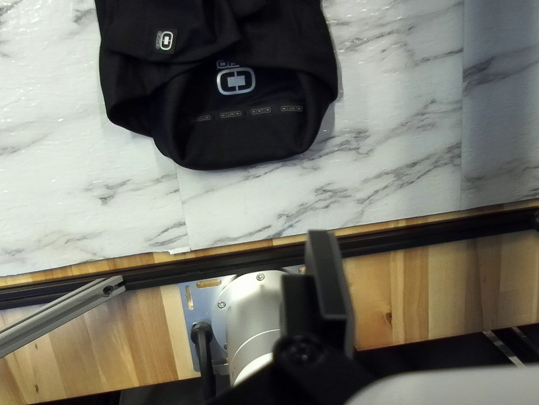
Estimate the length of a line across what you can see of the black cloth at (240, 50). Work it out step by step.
Physical size: about 21.4 cm
Edges: (100, 66), (331, 41)
Size in pixels = sqrt((331 - 100)^2 + (66 - 41)^2) = 232 px
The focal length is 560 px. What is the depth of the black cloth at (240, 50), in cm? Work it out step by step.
Depth = focal length * physical size / size in pixels = 560 * 21.4 / 232 = 51.7 cm
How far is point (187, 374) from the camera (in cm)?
67.8
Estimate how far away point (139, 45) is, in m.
0.497
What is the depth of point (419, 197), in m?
0.613
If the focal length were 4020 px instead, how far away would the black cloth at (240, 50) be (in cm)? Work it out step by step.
Depth = focal length * physical size / size in pixels = 4020 * 21.4 / 232 = 370.8 cm
